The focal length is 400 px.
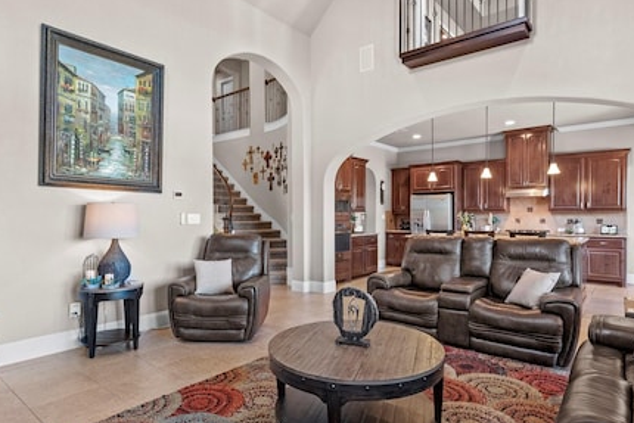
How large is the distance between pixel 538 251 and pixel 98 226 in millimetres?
4042

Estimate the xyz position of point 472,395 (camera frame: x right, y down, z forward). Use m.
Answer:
(1.03, 1.21, 2.58)

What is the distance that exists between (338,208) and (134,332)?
421 centimetres

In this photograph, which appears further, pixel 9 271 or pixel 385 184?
pixel 385 184

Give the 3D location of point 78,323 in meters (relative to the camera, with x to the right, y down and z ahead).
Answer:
(-2.18, 1.03, 3.67)

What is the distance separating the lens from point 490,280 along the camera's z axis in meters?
3.90

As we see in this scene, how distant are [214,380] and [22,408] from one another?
116 centimetres

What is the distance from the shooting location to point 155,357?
3385 millimetres

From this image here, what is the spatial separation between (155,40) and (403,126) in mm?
3175

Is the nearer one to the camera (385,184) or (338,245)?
(338,245)

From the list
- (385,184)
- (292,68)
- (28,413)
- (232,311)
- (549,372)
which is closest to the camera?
(28,413)

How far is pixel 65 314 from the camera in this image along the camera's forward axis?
11.8 feet

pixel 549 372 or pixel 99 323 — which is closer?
pixel 549 372

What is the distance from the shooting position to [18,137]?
10.9 ft

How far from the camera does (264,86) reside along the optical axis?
26.9 feet

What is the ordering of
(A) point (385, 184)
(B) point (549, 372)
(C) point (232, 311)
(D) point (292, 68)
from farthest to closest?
(A) point (385, 184), (D) point (292, 68), (C) point (232, 311), (B) point (549, 372)

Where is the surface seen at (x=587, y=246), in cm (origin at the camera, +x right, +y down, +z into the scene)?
(478, 63, 690)

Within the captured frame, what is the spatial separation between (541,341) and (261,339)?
242 centimetres

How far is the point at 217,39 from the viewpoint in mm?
4920

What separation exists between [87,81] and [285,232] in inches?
183

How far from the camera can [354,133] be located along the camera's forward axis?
18.8 feet

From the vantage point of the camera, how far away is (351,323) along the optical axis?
92.2 inches

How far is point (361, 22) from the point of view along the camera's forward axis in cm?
565
